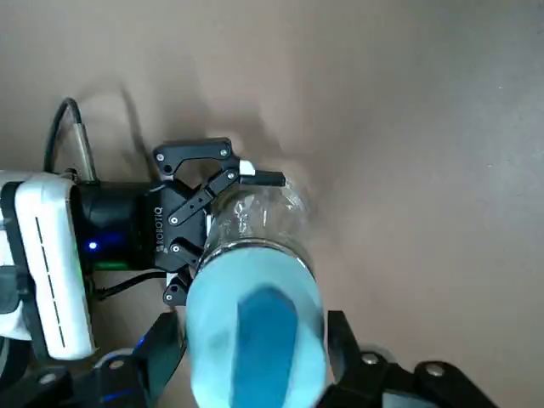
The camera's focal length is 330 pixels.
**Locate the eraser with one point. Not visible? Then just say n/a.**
n/a

**What's the additional depth of point (488, 296) compared with point (207, 260)?**
Point (488, 296) sits 18.9 cm further back.

**At which pixel can you see a jar, and how far away, in cm? Not visible? Then just say n/a.**
(259, 217), 19.6 cm

**Can you tell how far the light-blue lid is from the camera? Not visible? Then just say n/a.**
That's 11.1 cm.

**I want to know how far point (195, 124) is from the camera.**
Maybe 29.7 cm.

